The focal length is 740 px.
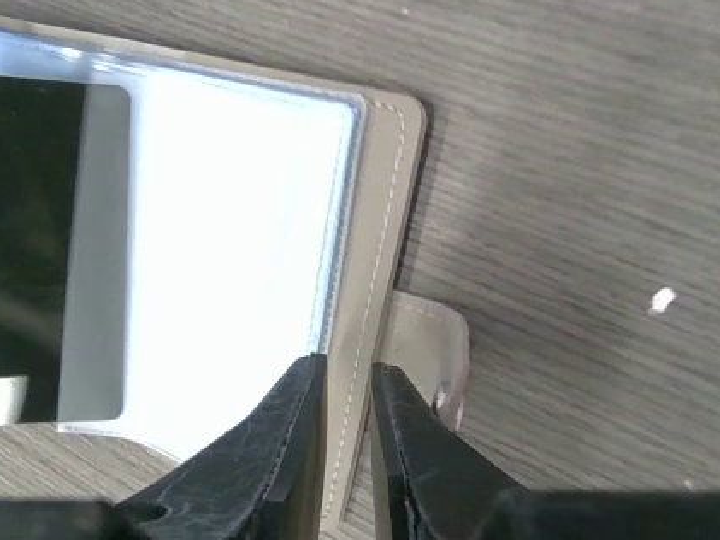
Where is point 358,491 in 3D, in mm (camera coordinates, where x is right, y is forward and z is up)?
(0, 175, -53)

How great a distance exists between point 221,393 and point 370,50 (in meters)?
0.088

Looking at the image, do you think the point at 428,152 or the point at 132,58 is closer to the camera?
the point at 428,152

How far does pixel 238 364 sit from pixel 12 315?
5.5 cm

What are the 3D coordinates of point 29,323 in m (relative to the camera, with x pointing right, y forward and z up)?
(-0.080, 0.177, -0.013)

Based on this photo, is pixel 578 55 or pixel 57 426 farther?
pixel 57 426

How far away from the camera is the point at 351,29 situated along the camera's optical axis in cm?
16.1

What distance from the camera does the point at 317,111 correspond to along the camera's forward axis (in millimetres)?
159

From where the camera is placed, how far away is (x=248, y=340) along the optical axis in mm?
174

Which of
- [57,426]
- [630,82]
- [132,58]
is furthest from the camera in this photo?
[57,426]

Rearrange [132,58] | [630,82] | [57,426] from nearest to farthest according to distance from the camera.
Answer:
[630,82] < [132,58] < [57,426]

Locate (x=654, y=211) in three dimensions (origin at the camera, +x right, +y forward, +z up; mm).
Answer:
(55, 140, 11)

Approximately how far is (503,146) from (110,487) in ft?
0.481

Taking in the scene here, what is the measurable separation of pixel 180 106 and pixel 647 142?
101mm

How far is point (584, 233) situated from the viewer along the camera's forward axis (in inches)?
5.74

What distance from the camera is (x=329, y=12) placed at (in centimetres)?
16.3

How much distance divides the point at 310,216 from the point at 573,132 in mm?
57

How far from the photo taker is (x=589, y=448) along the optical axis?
0.151 meters

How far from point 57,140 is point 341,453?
9.7 cm

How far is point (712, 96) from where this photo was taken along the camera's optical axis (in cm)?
13.4

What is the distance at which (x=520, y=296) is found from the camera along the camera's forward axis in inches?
6.01

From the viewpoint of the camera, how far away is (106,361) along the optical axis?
0.617ft

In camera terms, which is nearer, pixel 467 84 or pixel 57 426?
pixel 467 84
